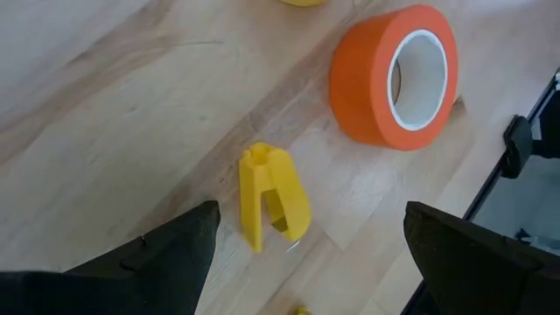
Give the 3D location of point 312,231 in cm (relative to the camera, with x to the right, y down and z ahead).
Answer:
(1.5, 3.4, 13.7)

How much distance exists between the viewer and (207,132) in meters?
0.101

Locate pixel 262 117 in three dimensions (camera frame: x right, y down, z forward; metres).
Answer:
(-0.008, -0.017, 0.112)

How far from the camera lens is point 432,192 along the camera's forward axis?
18.7 centimetres

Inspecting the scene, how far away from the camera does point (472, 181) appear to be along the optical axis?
0.214m

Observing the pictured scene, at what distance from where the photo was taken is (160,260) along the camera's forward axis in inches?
2.63

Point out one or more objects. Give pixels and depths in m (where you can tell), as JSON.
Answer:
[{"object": "yellow staple remover", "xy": [272, 200], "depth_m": 0.107}, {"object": "orange tape", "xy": [395, 78]}]

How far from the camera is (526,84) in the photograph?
0.233m

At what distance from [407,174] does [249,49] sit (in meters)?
0.119

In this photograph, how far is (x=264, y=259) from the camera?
12.5 centimetres

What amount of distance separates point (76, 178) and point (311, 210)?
0.304ft

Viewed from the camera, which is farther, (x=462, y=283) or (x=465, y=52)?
(x=465, y=52)

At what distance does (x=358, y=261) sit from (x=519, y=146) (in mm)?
184

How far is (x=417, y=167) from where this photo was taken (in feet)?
0.568

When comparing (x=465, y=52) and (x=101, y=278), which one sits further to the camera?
(x=465, y=52)

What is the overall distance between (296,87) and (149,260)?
83mm

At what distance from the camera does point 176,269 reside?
0.074m

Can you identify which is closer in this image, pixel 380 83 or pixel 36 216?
pixel 36 216
